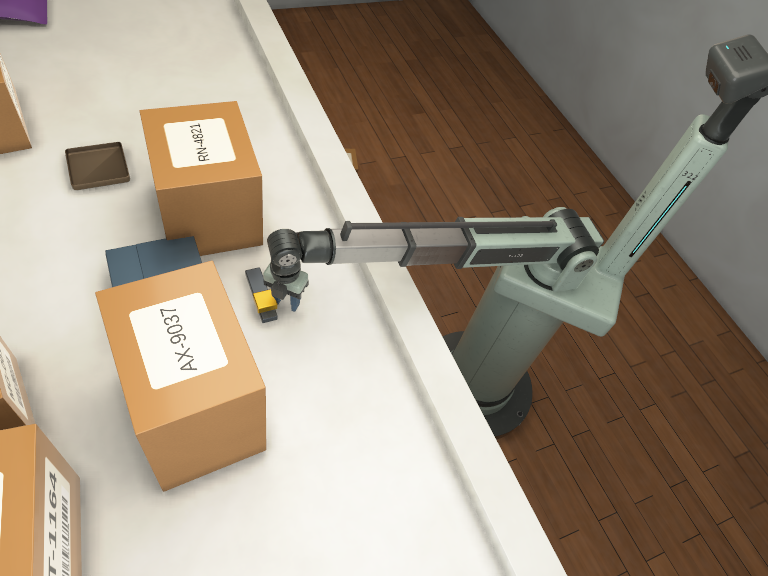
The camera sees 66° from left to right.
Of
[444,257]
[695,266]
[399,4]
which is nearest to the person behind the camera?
[444,257]

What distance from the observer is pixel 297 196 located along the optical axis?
1.727 m

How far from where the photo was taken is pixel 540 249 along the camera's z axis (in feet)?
5.017

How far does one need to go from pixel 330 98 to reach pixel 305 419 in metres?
2.494

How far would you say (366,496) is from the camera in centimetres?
125.8

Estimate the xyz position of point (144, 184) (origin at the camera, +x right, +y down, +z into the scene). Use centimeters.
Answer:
(-67.4, -29.1, 166.2)

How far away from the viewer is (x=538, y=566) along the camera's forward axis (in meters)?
1.182

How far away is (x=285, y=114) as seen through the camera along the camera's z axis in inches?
75.89

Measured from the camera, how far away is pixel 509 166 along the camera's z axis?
10.838ft

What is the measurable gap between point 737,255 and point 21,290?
114.00 inches

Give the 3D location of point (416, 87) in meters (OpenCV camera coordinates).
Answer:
(0.198, -1.220, 3.593)

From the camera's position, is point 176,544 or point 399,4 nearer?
point 176,544

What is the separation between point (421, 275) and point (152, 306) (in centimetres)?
177.4

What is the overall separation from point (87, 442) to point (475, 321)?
1.250m

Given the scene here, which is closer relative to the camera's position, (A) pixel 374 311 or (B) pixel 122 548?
(B) pixel 122 548

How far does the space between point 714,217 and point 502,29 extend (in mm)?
1994

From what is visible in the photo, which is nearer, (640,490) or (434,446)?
(434,446)

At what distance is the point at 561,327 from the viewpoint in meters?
2.708

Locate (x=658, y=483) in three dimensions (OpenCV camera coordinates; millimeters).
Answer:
(1086, 773, 2336)

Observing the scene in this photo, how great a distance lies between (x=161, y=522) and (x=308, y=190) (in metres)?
0.974

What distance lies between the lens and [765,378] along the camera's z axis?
2722mm

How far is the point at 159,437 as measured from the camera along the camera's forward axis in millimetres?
996

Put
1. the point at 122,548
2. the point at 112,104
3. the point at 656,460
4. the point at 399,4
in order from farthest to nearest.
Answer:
the point at 399,4
the point at 656,460
the point at 112,104
the point at 122,548
